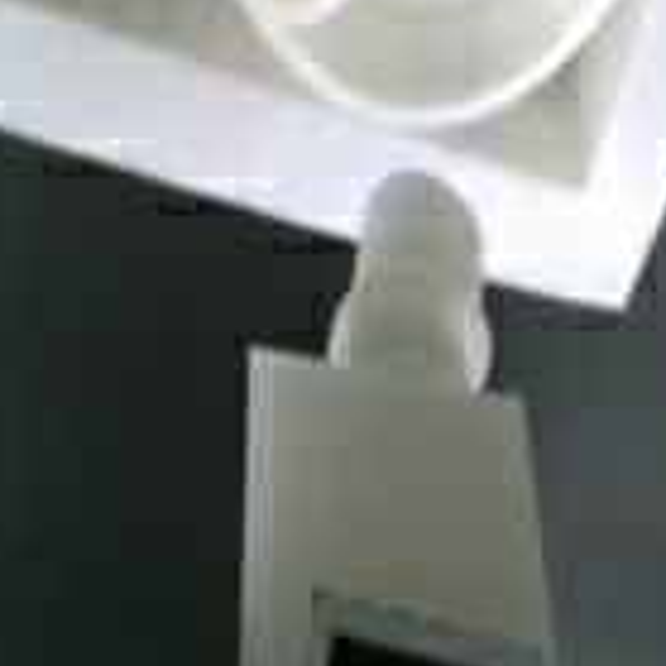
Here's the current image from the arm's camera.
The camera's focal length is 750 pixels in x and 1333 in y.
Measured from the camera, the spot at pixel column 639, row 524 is 27.1 centimetres away.
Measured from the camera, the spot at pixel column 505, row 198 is 17.9 centimetres away.
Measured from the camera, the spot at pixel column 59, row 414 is 26.4 centimetres away.
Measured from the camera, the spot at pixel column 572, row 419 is 25.0 centimetres away.
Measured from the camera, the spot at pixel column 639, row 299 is 22.7 centimetres away.
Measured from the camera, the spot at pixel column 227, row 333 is 24.3 centimetres away.
